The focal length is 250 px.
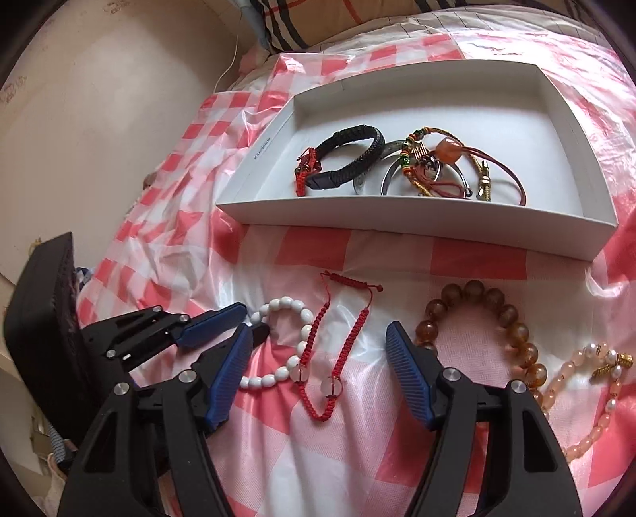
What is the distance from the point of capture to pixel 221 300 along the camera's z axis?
0.190 metres

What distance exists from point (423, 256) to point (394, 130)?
0.414ft

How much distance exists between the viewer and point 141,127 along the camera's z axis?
0.556m

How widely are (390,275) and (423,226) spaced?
1.30 inches

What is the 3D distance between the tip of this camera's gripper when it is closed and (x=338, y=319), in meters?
0.013

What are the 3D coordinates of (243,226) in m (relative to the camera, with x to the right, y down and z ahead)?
(-0.074, -0.040, 0.231)

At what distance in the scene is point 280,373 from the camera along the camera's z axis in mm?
130

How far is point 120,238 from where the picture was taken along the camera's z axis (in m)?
0.432

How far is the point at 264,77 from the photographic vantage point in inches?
23.71

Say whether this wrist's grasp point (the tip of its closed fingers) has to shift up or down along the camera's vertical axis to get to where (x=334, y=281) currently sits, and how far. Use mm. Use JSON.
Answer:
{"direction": "up", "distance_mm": 28}

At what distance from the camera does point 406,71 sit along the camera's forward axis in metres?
0.174

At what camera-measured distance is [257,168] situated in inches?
9.45

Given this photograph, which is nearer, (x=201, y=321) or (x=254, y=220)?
(x=201, y=321)

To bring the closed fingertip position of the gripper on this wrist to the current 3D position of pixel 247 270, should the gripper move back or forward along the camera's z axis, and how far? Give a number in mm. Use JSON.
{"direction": "forward", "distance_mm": 64}

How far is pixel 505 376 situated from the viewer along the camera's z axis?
7.8 centimetres

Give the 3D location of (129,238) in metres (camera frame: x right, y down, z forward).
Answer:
(-0.362, -0.053, 0.362)

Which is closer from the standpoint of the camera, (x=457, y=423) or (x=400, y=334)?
(x=457, y=423)

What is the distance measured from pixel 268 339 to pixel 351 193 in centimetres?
11.8

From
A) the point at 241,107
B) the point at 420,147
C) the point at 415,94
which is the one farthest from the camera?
the point at 241,107

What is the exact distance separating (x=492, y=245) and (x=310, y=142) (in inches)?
8.15

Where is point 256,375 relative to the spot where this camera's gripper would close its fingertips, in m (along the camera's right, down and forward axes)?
(-0.040, 0.032, 0.010)

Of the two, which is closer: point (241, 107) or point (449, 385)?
point (449, 385)

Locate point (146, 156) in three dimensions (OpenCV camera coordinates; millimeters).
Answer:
(-575, -365, 602)

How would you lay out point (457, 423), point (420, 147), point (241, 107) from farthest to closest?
point (241, 107) → point (420, 147) → point (457, 423)

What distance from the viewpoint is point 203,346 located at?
15.7 cm

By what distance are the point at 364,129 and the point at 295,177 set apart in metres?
0.076

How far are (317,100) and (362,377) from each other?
0.294 metres
